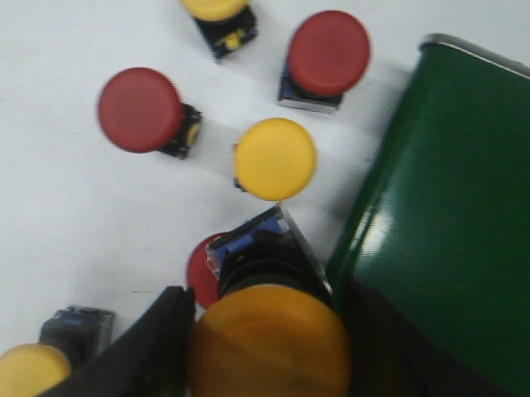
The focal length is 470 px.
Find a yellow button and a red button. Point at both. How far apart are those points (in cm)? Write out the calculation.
Yellow button: pixel (28, 369), depth ≈ 21.8 cm
Red button: pixel (139, 106), depth ≈ 21.3 cm
Gap across the image ≈ 13.0 cm
Depth gap = 21.8 − 21.3 = 0.5 cm
Total distance = √(gap across the image² + depth gap²) = √(13.0² + 0.5²) = 13.0 cm
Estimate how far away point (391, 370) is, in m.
0.089
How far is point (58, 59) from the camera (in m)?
0.286
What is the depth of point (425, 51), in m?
0.227
